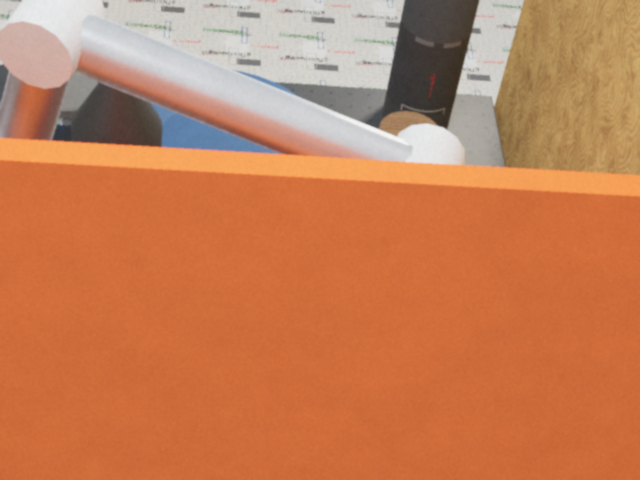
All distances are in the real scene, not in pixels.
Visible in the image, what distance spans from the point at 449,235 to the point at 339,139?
8.05 inches

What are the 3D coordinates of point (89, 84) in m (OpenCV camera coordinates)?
(-0.259, -0.175, 1.442)

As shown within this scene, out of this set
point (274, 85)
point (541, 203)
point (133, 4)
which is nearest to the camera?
point (541, 203)

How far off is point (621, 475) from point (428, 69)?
63.9 cm

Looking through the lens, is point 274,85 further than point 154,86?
Yes

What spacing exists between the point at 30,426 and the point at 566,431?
42.3 cm

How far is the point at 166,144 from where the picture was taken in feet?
5.16

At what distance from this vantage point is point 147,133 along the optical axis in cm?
122.9

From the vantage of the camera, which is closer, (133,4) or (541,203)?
(541,203)

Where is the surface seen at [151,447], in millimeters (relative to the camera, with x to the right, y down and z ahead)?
(-134, 165, 1021)

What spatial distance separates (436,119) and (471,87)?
1114mm

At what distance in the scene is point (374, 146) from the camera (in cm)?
104.0

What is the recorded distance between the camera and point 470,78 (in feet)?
8.95

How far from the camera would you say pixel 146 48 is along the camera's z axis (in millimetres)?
999

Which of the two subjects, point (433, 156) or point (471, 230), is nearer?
point (471, 230)

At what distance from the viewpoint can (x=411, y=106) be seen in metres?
1.60

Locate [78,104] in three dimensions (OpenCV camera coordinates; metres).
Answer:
(-0.267, -0.150, 1.417)

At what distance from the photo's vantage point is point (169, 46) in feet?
3.33

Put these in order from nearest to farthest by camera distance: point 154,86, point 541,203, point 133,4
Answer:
point 541,203, point 154,86, point 133,4

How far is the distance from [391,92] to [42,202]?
85.7 centimetres

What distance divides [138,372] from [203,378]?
0.05m

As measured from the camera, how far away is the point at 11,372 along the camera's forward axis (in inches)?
37.19

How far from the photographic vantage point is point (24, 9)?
974mm
